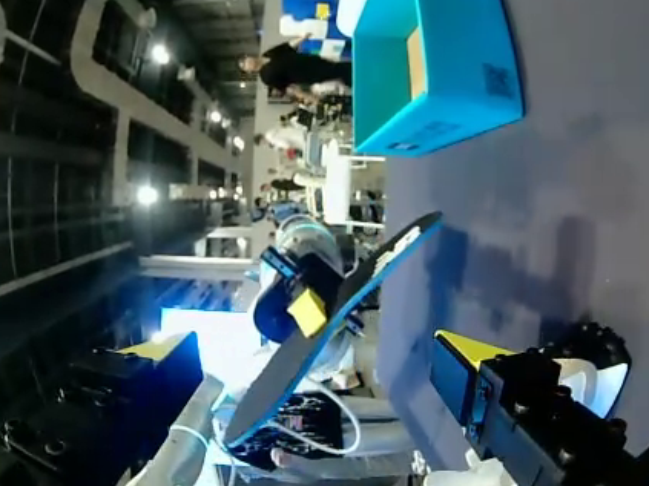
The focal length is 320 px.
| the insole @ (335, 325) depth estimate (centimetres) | 22.8 |
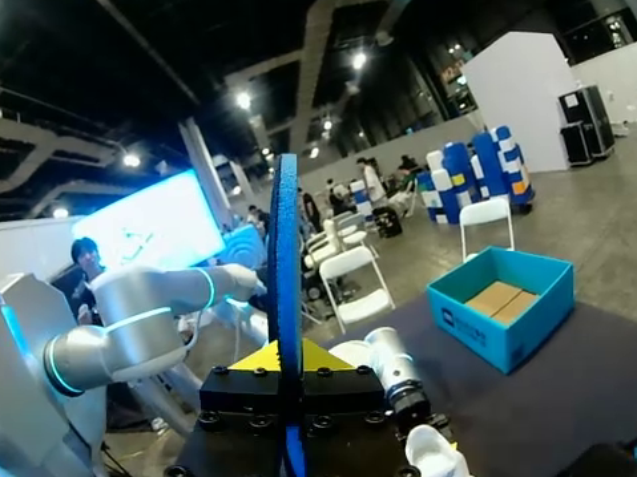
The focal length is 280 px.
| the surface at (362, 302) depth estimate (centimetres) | 207.2 |
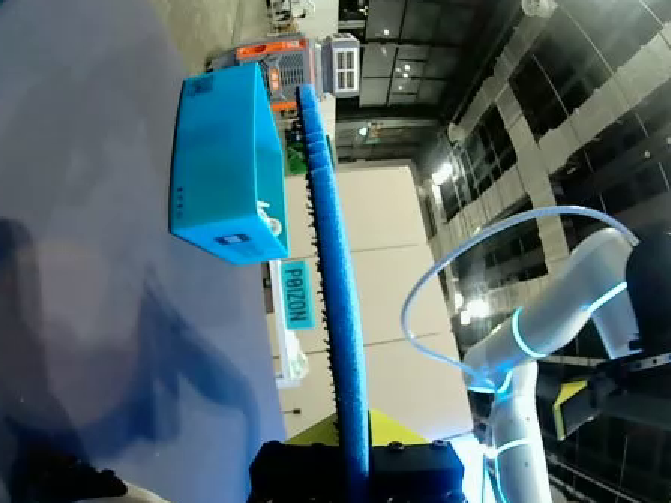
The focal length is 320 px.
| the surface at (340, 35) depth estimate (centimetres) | 275.8 |
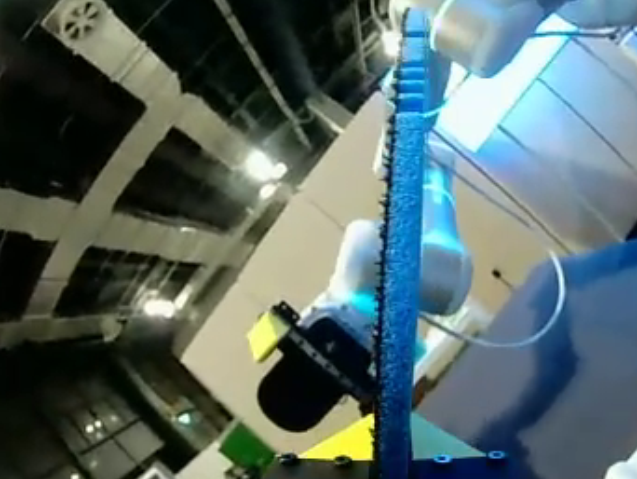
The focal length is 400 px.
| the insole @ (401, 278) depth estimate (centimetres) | 8.1 |
